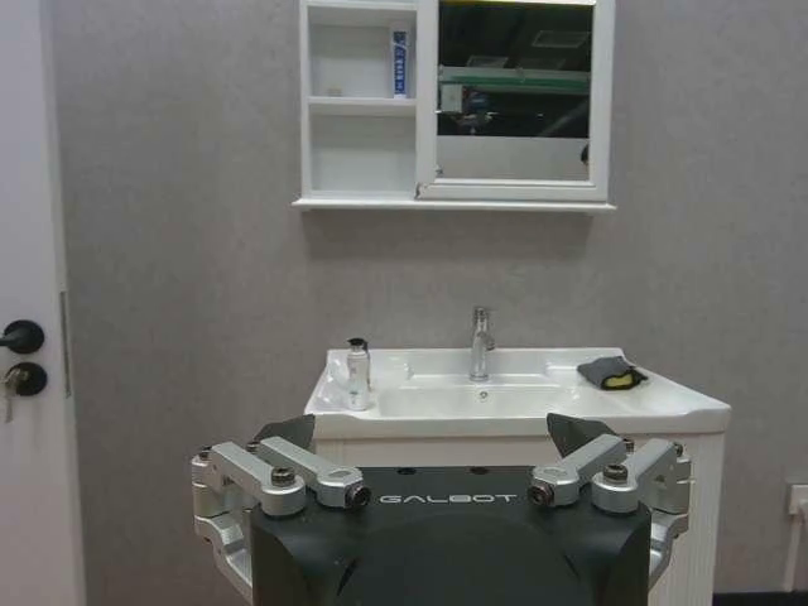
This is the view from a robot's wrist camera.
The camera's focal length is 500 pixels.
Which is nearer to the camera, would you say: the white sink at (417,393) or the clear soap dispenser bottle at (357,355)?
the clear soap dispenser bottle
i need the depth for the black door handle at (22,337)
about 1093 mm
